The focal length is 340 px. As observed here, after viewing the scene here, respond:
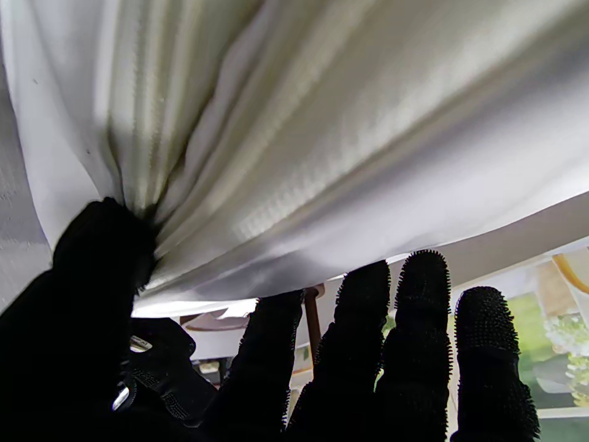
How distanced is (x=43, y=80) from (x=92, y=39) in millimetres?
28

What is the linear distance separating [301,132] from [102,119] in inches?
2.04

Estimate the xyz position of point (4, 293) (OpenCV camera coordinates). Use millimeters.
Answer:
(-260, 65, 314)

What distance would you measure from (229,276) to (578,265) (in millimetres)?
568

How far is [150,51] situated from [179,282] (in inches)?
2.41

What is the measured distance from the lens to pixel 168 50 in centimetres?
7.9

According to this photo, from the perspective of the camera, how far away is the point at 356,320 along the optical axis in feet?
0.353

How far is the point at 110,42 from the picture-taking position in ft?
0.263

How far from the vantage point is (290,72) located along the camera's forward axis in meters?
0.074

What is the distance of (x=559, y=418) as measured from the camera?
469mm

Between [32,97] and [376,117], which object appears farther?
[32,97]

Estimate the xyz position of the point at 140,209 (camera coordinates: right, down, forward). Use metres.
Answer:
(-0.042, -0.003, 0.095)

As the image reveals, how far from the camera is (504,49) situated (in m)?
0.065

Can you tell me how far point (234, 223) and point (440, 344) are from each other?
7.0 cm

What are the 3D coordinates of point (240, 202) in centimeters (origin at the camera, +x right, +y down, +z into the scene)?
(-1.4, -0.5, 9.0)

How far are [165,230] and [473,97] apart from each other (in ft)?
0.273

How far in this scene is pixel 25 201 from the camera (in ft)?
0.646

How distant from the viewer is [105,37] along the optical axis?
0.263ft

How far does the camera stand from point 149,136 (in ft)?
0.292
